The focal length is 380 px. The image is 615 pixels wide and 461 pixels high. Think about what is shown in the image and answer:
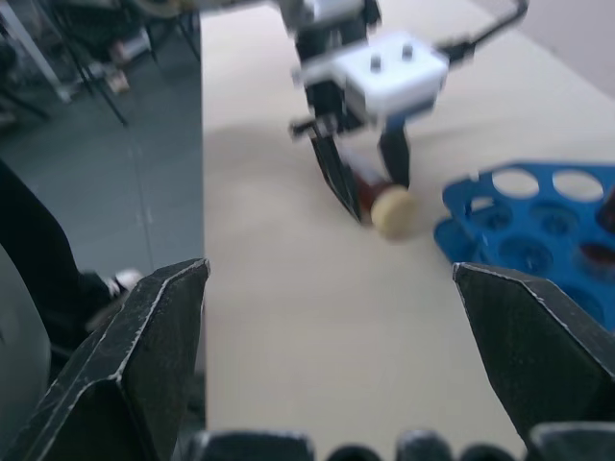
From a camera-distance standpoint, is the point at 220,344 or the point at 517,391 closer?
the point at 517,391

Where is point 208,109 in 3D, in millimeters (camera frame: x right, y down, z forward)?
(-108, -136, 430)

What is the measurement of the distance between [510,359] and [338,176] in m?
0.216

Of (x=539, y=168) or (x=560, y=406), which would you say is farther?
(x=539, y=168)

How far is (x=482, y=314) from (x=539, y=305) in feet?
0.067

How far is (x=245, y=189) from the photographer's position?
0.334 m

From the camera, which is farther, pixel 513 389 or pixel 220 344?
pixel 220 344

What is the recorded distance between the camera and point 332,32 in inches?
8.91

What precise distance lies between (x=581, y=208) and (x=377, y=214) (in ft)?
0.396

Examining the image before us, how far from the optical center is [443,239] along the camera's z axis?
26.5 centimetres

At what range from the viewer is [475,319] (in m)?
0.092

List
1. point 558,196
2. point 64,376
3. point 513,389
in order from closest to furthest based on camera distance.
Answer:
1. point 64,376
2. point 513,389
3. point 558,196

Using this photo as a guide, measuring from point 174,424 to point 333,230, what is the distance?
0.750 feet

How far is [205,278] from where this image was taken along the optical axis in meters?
0.096

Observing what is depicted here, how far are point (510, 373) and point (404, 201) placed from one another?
0.189 m

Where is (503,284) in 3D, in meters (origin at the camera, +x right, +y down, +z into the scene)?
(0.042, 0.011, 0.079)

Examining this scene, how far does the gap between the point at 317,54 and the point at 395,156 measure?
0.091m

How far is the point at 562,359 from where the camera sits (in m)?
0.064

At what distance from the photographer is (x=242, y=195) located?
1.083ft

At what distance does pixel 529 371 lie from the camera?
7.2 centimetres

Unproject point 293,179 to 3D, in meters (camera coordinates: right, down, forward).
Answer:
(-0.008, -0.044, 0.333)

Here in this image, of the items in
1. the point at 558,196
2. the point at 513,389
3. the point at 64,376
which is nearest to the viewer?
the point at 64,376

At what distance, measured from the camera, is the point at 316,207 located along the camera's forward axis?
30.8cm
